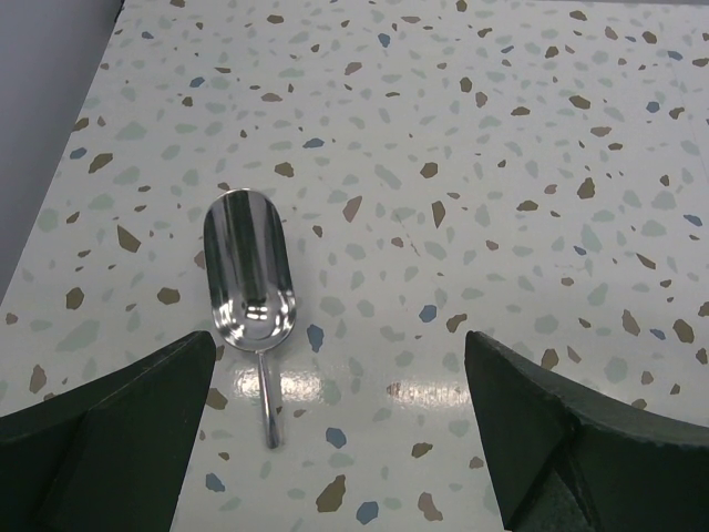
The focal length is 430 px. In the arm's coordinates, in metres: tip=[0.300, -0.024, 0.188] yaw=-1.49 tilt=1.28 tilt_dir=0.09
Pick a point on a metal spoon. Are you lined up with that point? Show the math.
Metal spoon: at (252, 294)
Where the gripper would land if lowered vertically: (353, 408)
Error right in the picture ~ -0.069 m
Error up in the picture ~ 0.068 m
Picture right, in the arm's axes = (cos(yaw), sin(yaw)) = (cos(-1.49), sin(-1.49)) = (0.081, -0.997)
Picture up, in the arm's axes = (-sin(yaw), cos(yaw)) = (0.997, 0.081)
Move = error right * picture right + error up * picture up = -0.069 * (0.081, -0.997) + 0.068 * (0.997, 0.081) = (0.062, 0.074) m
Goal = tip + move = (0.300, -0.024) + (0.062, 0.074) = (0.362, 0.050) m
Distance to move = sqrt(0.062**2 + 0.074**2) = 0.097 m
Lined up (within 0.02 m)? 0.097 >= 0.02, so no
